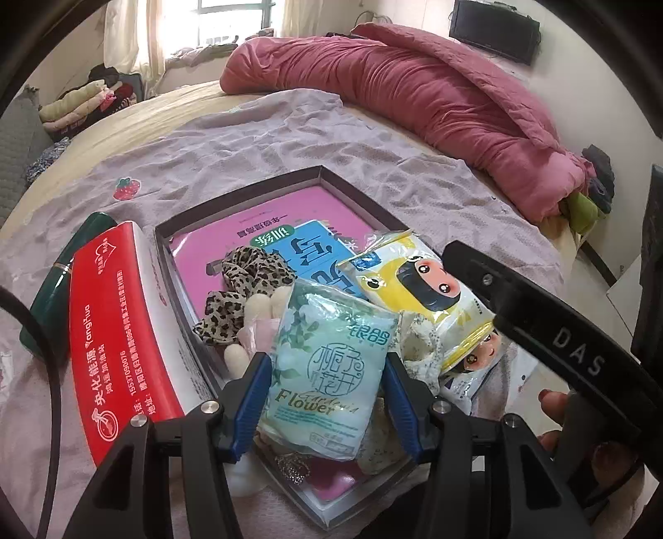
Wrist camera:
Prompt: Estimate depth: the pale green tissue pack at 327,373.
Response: ~11 centimeters

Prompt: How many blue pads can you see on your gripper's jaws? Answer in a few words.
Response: Two blue pads

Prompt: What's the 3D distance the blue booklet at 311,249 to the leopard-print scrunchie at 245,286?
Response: ~9 centimeters

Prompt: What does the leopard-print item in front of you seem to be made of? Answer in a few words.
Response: Soft fabric

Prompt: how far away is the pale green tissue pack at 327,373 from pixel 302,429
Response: ~3 centimeters

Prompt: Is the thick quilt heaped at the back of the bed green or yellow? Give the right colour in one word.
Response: Pink

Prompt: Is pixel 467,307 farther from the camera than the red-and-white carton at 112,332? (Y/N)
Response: Y

